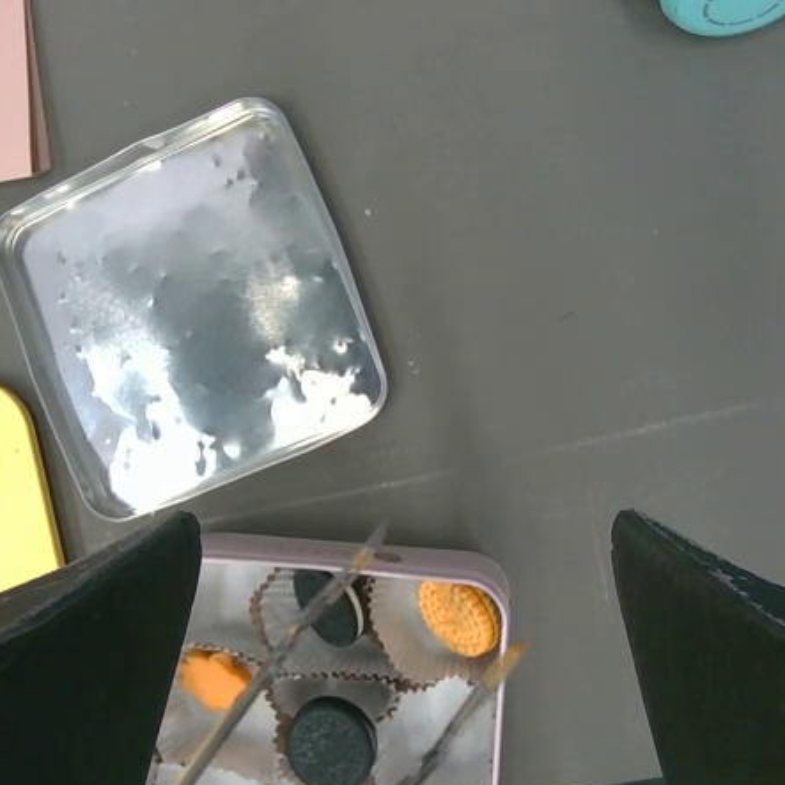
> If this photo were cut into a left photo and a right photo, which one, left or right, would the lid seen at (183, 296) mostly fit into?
Left.
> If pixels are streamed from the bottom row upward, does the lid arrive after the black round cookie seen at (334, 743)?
Yes.
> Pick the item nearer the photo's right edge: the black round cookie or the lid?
The black round cookie.
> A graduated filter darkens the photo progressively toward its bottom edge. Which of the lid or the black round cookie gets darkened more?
The black round cookie.
